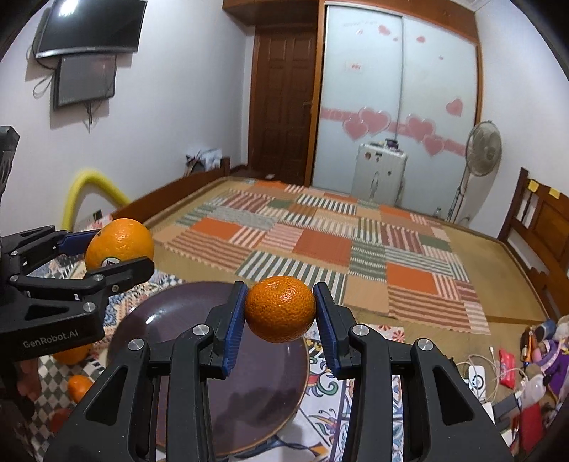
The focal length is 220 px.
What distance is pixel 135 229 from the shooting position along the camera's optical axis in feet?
0.446

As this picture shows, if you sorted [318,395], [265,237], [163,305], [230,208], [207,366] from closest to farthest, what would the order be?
[207,366], [318,395], [163,305], [265,237], [230,208]

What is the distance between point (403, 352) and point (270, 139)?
2.782m

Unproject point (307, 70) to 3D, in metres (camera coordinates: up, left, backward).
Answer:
(1.893, -0.346, -1.986)

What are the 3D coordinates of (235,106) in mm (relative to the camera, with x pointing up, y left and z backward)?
(1561, 505, -2290)

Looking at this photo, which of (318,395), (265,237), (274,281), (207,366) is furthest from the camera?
(265,237)

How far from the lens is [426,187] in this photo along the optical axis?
164.4 cm

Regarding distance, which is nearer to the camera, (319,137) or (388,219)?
(388,219)

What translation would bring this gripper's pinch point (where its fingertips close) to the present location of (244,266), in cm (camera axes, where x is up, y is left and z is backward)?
(-5.0, 9.5, -49.0)

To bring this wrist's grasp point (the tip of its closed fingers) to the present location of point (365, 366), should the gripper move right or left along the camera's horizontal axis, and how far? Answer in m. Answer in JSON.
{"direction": "right", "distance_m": 0.027}

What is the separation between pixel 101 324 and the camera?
75mm

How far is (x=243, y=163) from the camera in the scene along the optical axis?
2815 mm

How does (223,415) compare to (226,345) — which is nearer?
(226,345)

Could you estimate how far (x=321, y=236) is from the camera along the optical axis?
78.4cm

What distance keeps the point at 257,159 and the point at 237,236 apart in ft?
7.293

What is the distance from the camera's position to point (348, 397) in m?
0.159

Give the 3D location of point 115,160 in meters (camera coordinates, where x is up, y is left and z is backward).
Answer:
(0.484, 1.041, -1.074)

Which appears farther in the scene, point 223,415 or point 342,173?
point 342,173

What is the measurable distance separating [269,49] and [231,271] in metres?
2.743

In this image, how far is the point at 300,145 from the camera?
2.448 meters

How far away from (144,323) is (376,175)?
162.3 cm

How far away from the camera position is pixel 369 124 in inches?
63.65

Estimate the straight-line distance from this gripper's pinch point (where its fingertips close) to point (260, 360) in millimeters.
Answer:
99

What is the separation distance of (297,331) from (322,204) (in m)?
0.985

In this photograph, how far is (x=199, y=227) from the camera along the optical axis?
79.0 cm

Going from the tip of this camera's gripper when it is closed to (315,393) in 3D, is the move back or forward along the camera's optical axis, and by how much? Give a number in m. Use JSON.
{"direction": "forward", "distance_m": 0.036}

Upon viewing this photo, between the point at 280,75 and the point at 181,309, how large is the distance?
8.994 feet
